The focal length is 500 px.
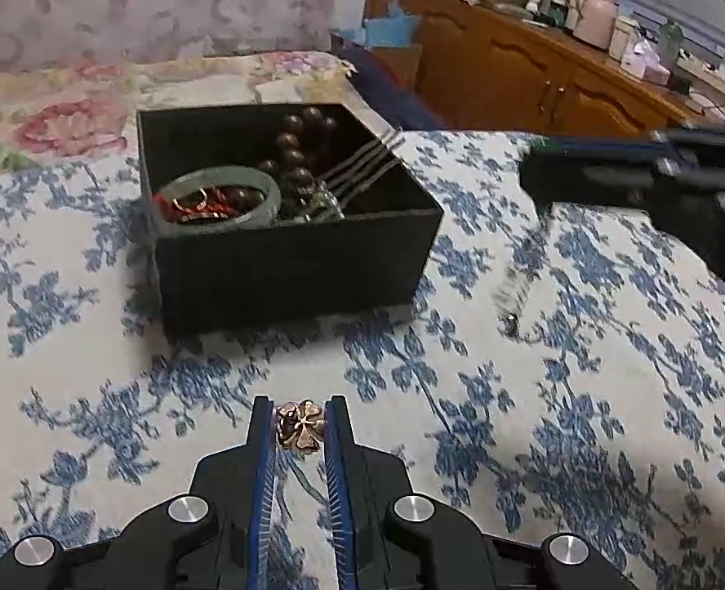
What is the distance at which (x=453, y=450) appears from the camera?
20.0cm

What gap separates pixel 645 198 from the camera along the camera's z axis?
12.5 cm

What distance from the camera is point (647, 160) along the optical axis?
13.1 centimetres

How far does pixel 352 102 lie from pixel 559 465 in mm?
1140

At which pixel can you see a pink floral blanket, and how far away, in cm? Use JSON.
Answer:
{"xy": [55, 108], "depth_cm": 93.9}

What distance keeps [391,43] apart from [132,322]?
73.70 inches

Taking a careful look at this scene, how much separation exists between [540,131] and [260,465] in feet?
5.336

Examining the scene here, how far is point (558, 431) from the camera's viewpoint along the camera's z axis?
0.714ft

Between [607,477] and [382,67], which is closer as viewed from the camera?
[607,477]

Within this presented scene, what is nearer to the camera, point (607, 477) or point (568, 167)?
point (568, 167)

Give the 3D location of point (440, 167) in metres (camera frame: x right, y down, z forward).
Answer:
(0.063, -0.100, 0.389)

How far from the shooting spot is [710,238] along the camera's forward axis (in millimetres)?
101

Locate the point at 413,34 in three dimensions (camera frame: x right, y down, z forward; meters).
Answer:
(0.230, -1.042, 1.830)

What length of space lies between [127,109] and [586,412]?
108.1 centimetres

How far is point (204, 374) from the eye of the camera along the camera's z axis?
202mm

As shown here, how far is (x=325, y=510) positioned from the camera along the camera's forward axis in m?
0.170

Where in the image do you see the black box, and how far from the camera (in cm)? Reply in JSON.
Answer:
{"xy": [292, 254], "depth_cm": 20.5}

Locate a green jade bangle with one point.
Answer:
[219,197]

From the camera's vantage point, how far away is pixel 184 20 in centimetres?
173.3

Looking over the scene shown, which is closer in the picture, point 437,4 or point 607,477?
point 607,477
